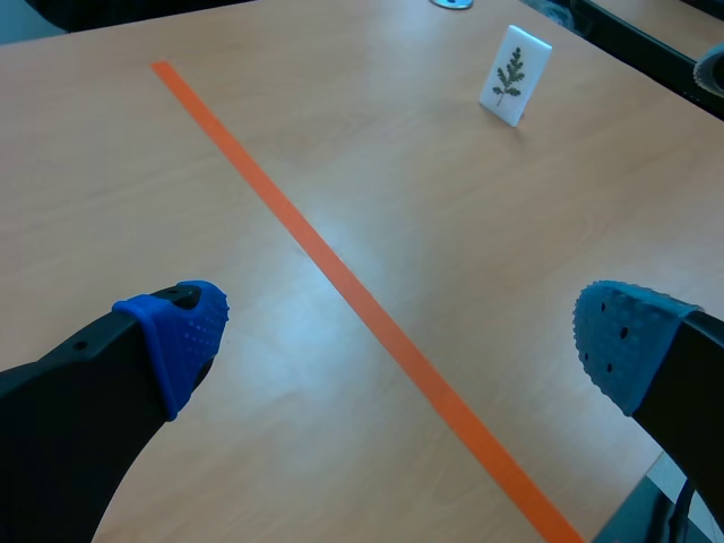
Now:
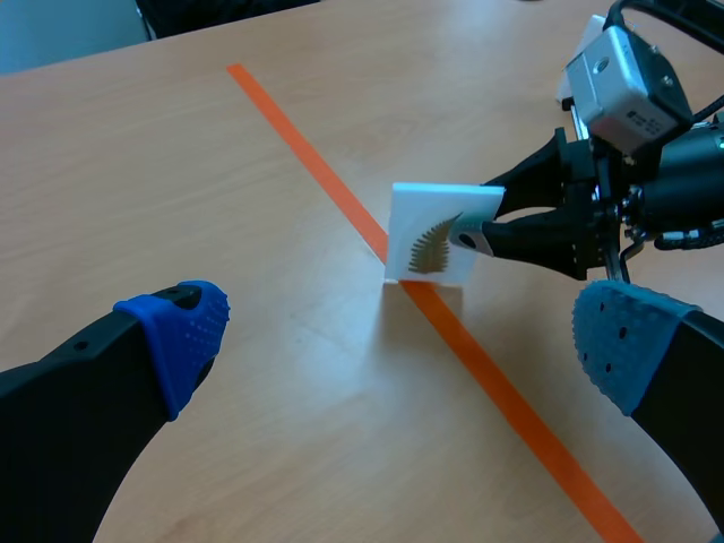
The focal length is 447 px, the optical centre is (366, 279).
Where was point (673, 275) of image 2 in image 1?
[586, 267]
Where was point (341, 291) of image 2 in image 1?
[272, 291]
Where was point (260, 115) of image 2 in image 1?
[188, 115]
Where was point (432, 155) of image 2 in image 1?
[363, 155]
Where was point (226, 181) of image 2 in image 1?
[152, 182]
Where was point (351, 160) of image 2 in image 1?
[282, 160]
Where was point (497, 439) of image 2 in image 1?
[426, 429]
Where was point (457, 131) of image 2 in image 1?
[387, 132]
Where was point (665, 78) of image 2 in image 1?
moved
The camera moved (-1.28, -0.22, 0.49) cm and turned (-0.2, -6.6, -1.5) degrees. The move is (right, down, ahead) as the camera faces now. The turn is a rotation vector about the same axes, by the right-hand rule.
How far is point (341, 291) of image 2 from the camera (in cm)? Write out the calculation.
Same point in image 1: (272, 291)
Lens distortion: small
Corrected for the turn = (272, 291) rotated by (0.2, 6.6, 1.5) degrees = (324, 287)
Parallax in x = 324 - 341 = -17 px
Pixels from centre = 324 - 366 = -42 px
Depth = (focal length * move right - pixels from centre * move ahead) / parallax = (447 * (-1.28) - (-42) * 0.49) / (-17) = (-572.16 - (-20.58)) / (-17) = -551.58 / (-17) = 32.4 cm
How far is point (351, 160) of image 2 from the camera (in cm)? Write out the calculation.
Same point in image 1: (282, 160)
Lens distortion: small
Corrected for the turn = (282, 160) rotated by (0.2, 6.6, 1.5) degrees = (337, 159)
Parallax in x = 337 - 351 = -14 px
Pixels from centre = 337 - 366 = -29 px
Depth = (focal length * move right - pixels from centre * move ahead) / parallax = (447 * (-1.28) - (-29) * 0.49) / (-14) = (-572.16 - (-14.21)) / (-14) = -557.95 / (-14) = 39.9 cm
